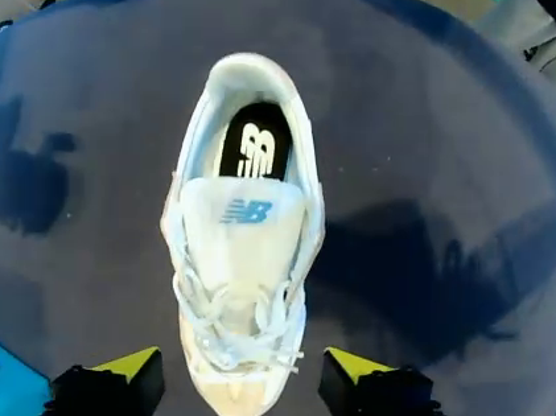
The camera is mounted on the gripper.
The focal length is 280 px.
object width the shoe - 4 in
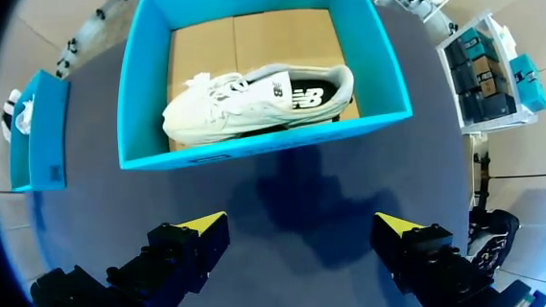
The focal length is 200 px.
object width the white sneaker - 3 in
